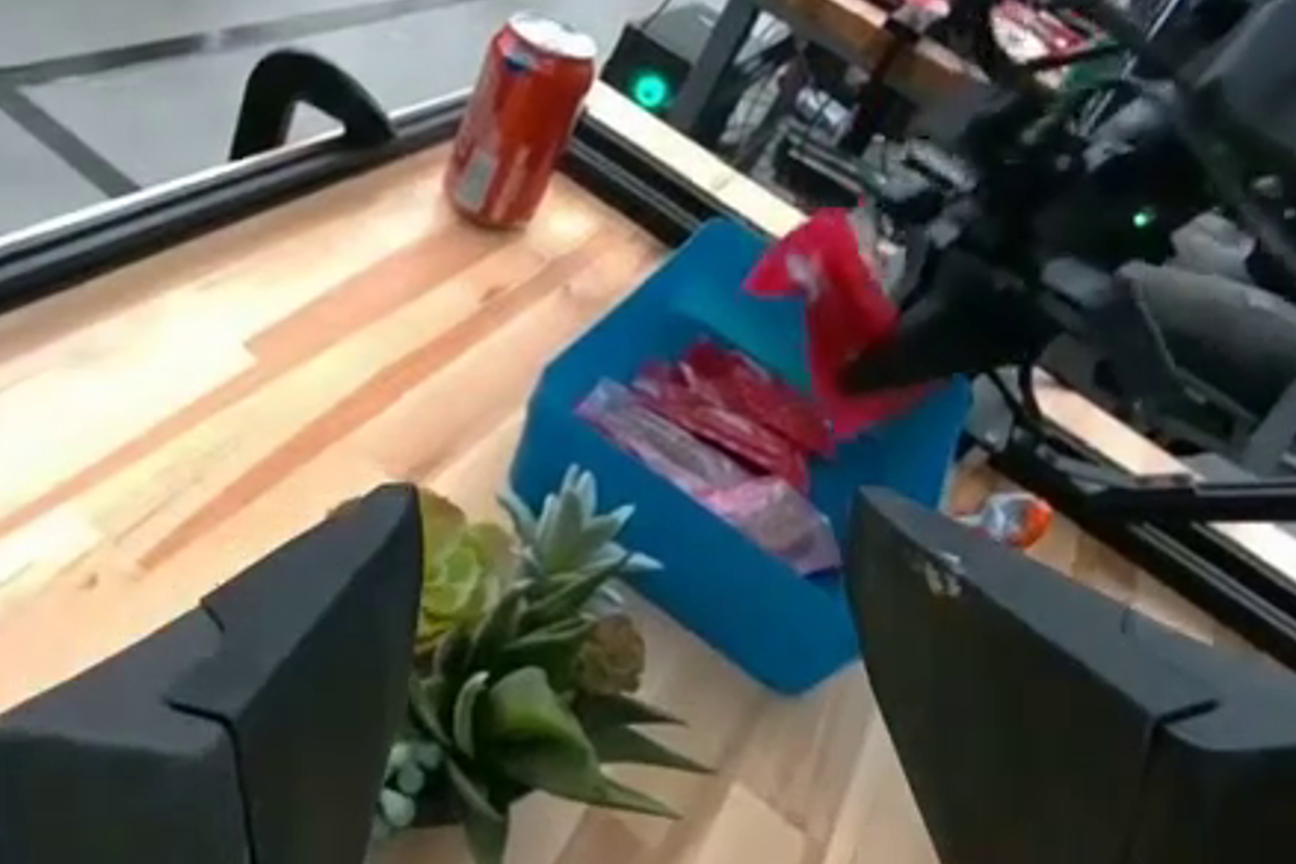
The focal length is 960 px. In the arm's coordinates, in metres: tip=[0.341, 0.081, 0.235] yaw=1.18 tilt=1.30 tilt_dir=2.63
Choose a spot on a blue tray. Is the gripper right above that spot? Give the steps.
Blue tray: at (723, 557)
Spot straight below the gripper: below the picture
Error right in the picture: about 0.139 m
Error up in the picture: about 0.200 m
Picture right, in the arm's axes = (cos(yaw), sin(yaw)) = (cos(1.18), sin(1.18)) = (0.381, 0.925)
Picture up, in the arm's axes = (-sin(yaw), cos(yaw)) = (-0.925, 0.381)
Move = error right * picture right + error up * picture up = 0.139 * (0.381, 0.925) + 0.200 * (-0.925, 0.381) = (-0.132, 0.205) m
Goal = tip + move = (0.341, 0.081) + (-0.132, 0.205) = (0.209, 0.286) m
Length of the move = sqrt((-0.132)^2 + 0.205^2) = 0.244 m
Lined up (within 0.02 m)? 0.244 >= 0.02, so no
